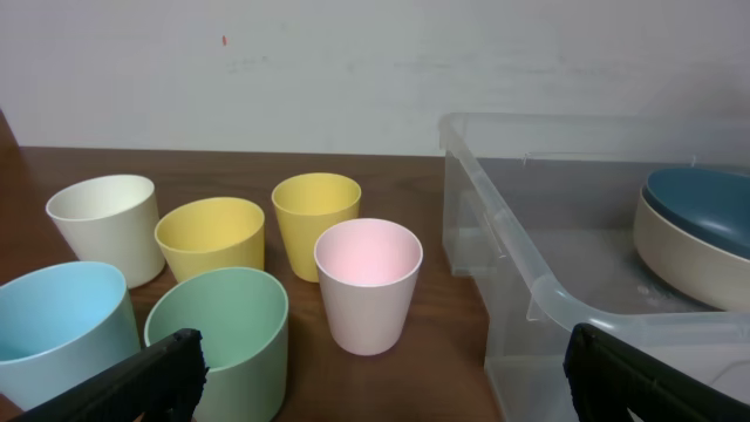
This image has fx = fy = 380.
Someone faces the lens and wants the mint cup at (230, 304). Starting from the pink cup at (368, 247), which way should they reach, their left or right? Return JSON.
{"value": "right"}

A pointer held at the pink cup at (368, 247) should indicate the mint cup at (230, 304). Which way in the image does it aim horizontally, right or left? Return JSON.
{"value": "left"}

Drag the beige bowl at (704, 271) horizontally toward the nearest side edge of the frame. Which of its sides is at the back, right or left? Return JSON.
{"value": "left"}

